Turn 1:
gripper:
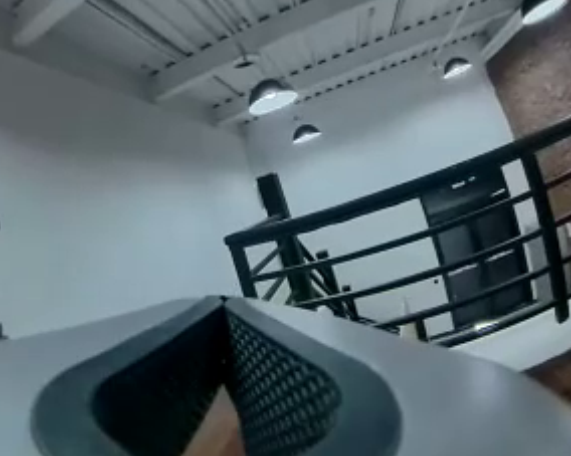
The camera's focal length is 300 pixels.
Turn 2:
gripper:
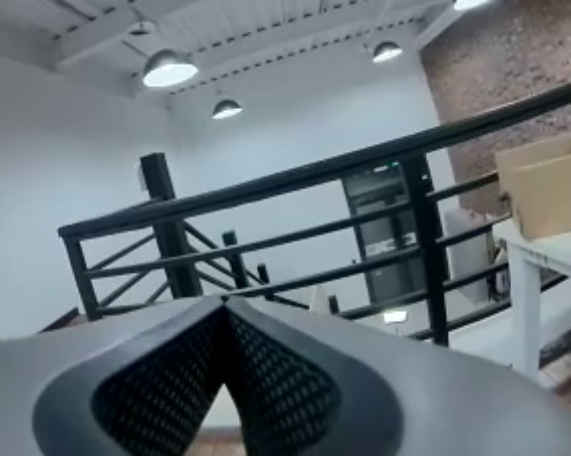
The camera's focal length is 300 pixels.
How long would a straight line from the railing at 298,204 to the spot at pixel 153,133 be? 3.05 m.
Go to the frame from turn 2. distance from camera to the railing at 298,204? 5.97 m.
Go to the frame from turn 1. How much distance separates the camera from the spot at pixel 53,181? 1.81 m.
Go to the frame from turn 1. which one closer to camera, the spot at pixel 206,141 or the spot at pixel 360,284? The spot at pixel 206,141.
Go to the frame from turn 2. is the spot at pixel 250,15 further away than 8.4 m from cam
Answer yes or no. No.
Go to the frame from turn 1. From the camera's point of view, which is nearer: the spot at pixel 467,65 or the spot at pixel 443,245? The spot at pixel 467,65.
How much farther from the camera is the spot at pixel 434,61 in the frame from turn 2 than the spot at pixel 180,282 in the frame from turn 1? 2.04 m.
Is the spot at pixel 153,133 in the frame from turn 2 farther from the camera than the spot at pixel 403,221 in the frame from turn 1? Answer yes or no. No.
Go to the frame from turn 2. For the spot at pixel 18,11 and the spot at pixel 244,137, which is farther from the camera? The spot at pixel 244,137.
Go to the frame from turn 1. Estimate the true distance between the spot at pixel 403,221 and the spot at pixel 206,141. 4.21 m.
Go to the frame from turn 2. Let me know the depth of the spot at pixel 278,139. 5.53 m.
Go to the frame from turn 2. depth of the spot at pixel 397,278 7.09 m.
